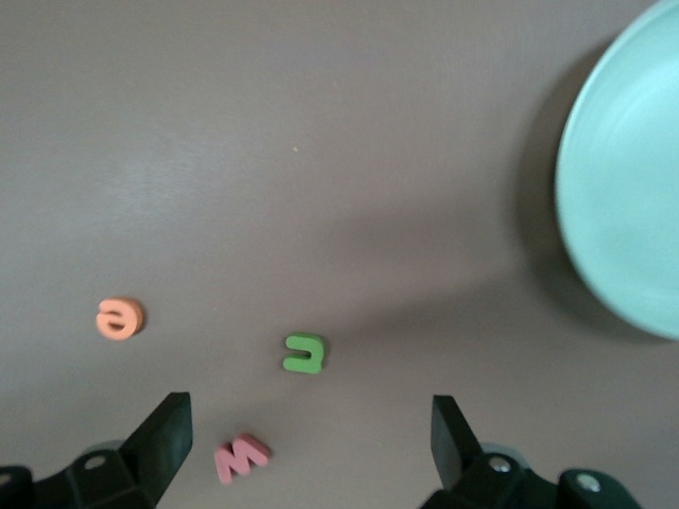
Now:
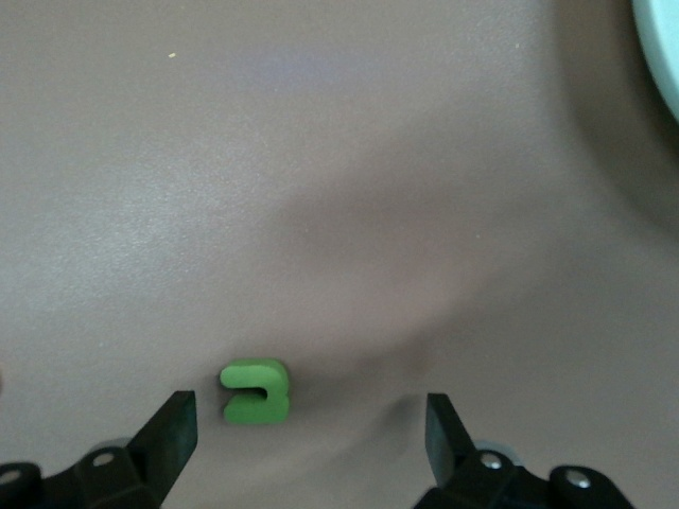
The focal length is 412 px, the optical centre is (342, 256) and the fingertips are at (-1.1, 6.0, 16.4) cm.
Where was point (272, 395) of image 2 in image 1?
[314, 357]
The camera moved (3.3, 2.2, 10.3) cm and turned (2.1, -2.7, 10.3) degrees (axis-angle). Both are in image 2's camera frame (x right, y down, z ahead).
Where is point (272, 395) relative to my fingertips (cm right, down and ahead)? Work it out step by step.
Same point in image 1: (314, 357)
Lens distortion: small
Without the rotation = (314, 357) rotated by (-2.1, 2.7, -10.3) degrees = (353, 375)
Disparity in x = 353 − 272 = 81 px
Pixels from centre = 353 − 342 = 11 px
Depth = (focal length × move right − pixels from centre × move ahead) / disparity = (412 × 3.3 − 11 × 10.3) / 81 = (1359.6 − 113.3) / 81 = 1246.3 / 81 = 15.4 cm
Right of the camera = (x − centre x) × depth / focal length = (272 − 342) × 15.4 / 412 = -2.6 cm
Down from the camera = (y − centre y) × depth / focal length = (395 − 256) × 15.4 / 412 = 5.2 cm
From the fingertips = (right, down, depth) − fingertips = (-2.6, 5.2, 15.4) − (-1.1, 6.0, 16.4) = (-1.5, -0.8, -1.0) cm
Would the fingertips close on that exact spot? yes
